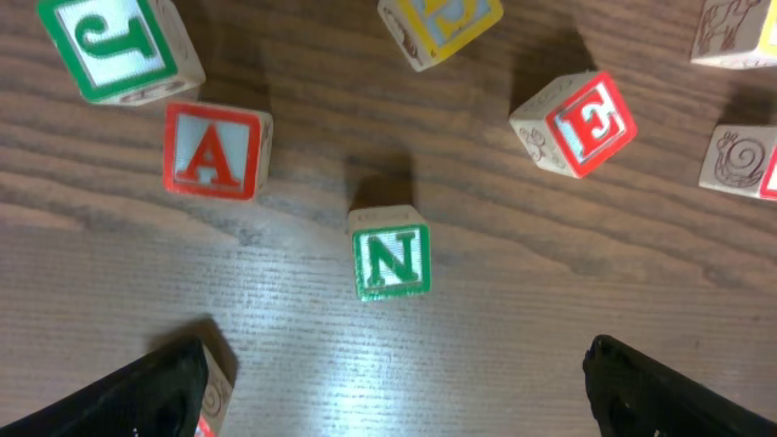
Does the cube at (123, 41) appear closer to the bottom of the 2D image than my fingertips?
No.
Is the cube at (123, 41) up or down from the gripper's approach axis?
The gripper should go up.
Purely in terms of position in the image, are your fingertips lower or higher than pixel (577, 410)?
In the image, the fingertips appear higher than pixel (577, 410).
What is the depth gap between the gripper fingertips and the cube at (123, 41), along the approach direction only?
5.9 centimeters more.
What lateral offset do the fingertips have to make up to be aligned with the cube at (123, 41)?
8.0 centimeters left, more or less.
